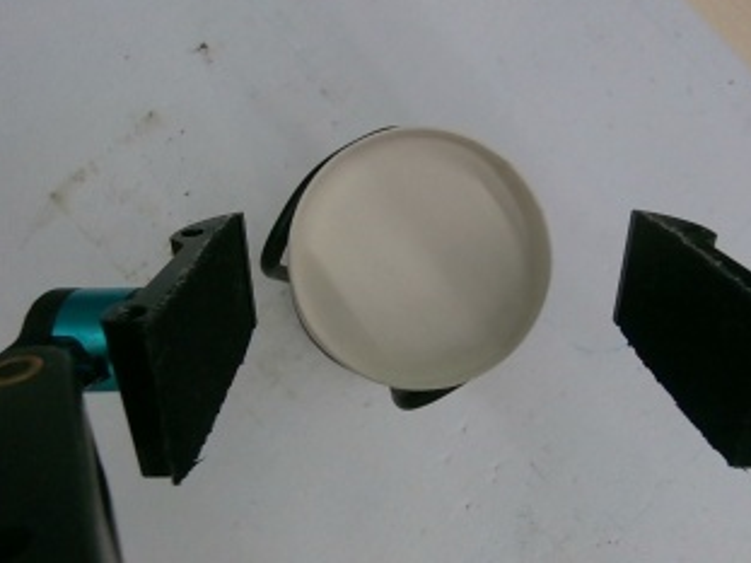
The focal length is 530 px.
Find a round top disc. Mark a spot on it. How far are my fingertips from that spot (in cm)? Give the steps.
Where the fingertips would meet: at (434, 312), depth ≈ 11.2 cm
Round top disc: at (421, 257), depth ≈ 11.8 cm
Forward = object depth - fingertip depth = 11.8 - 11.2 = 0.6 cm
Right of the fingertips ≈ -0.2 cm
Down from the fingertips ≈ -1.2 cm
Straight-line distance = √(forward² + right² + down²) = √(0.6² + (-0.2)² + (-1.2)²) = 1.4 cm
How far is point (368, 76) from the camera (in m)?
0.306
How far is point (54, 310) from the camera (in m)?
0.084
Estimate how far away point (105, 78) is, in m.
0.297
